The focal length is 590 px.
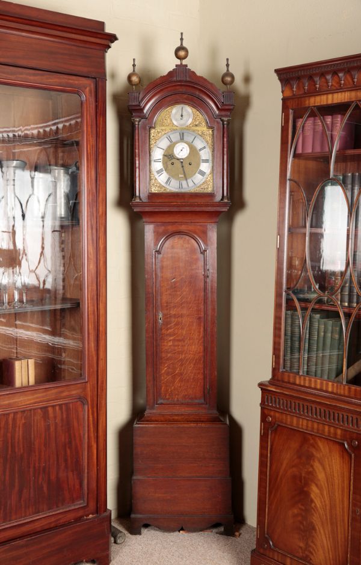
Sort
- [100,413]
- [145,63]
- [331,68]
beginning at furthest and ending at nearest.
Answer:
[145,63] → [100,413] → [331,68]

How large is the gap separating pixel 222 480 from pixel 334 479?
72 centimetres

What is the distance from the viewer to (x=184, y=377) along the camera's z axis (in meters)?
2.75

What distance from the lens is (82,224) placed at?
2.43m

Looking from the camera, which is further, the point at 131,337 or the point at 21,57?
the point at 131,337

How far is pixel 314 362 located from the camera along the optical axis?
2.24 metres

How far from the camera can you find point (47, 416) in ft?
7.83

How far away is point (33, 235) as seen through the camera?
2.39 m

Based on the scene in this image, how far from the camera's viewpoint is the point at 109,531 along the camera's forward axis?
2.58 metres

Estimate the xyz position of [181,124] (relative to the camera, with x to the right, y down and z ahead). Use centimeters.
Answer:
(0, -71, 262)

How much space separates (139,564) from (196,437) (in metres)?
0.60

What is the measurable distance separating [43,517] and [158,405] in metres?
0.70

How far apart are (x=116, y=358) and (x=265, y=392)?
0.94 m

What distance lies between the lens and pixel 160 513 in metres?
2.77

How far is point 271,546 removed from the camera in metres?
2.38

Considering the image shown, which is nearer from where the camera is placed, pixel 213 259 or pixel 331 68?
pixel 331 68

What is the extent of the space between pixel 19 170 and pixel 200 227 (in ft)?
2.75

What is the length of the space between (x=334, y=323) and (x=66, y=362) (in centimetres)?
111

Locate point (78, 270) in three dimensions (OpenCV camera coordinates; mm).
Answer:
(-425, -49, 2447)

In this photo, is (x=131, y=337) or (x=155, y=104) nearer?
(x=155, y=104)

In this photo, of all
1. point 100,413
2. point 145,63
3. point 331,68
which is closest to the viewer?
point 331,68

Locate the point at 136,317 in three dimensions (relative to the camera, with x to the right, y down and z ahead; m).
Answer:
(-0.23, 0.18, 3.07)

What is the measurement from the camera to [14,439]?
7.59 feet
